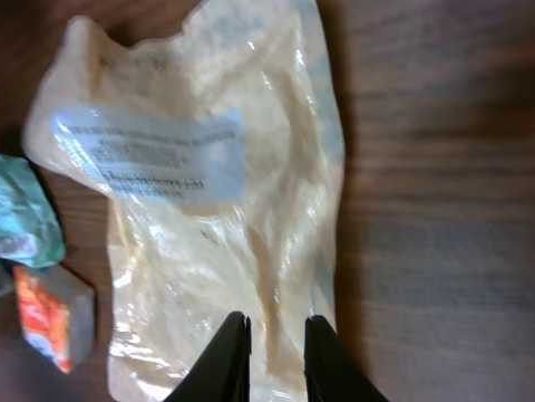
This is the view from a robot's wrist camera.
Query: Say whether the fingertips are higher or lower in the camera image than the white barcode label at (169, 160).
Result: Lower
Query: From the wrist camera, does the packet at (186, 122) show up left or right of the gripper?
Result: Left
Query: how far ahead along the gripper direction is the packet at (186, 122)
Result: Approximately 0.059 m
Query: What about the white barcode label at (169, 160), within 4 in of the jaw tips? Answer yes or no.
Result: Yes
